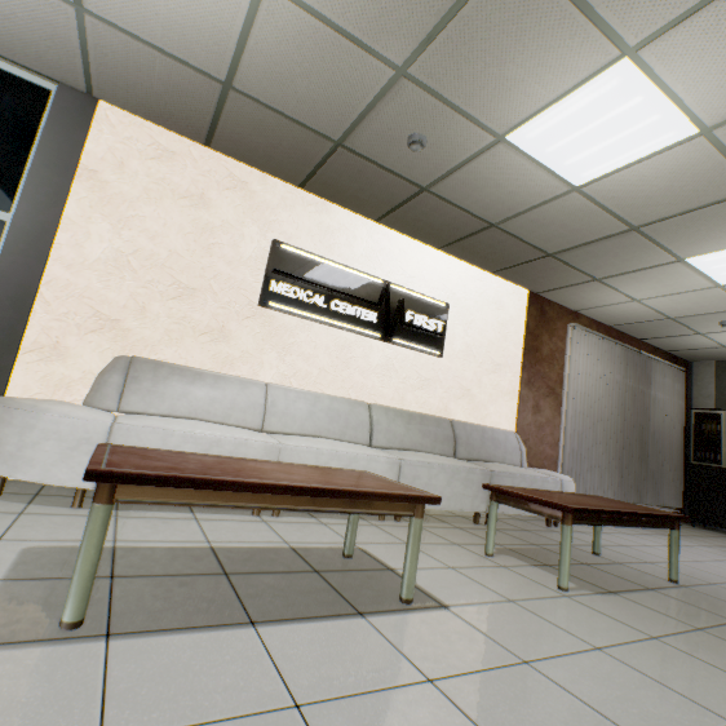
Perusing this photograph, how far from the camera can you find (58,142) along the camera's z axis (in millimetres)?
3478

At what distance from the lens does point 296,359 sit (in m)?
4.47

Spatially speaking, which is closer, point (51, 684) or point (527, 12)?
point (51, 684)

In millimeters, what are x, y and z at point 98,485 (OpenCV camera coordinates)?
(-945, 435, 1502)

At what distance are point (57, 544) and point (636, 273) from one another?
20.6 feet

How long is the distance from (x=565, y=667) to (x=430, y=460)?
8.16 feet

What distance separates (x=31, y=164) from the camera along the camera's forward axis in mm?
3383

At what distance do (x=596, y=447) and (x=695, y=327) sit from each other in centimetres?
257

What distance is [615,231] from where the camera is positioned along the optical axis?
438cm

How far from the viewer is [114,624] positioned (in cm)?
151

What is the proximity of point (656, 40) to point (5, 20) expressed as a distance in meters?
4.41

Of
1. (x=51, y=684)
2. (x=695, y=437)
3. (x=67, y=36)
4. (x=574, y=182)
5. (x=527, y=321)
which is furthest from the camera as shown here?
(x=695, y=437)

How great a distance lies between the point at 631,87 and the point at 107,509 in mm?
3755

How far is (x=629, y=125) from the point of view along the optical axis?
2.98m

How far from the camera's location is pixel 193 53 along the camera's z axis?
2977mm

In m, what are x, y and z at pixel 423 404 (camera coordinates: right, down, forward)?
(0.77, 0.53, 5.28)

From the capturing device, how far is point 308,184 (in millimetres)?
4435

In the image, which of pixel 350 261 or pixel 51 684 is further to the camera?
pixel 350 261

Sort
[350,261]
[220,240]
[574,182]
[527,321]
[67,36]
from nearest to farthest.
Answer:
[67,36] → [574,182] → [220,240] → [350,261] → [527,321]

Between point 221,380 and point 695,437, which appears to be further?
point 695,437

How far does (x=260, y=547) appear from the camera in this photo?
2607 millimetres

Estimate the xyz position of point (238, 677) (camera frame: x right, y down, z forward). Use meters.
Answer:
(-0.39, 0.98, 1.33)

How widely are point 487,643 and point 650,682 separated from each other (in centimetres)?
65
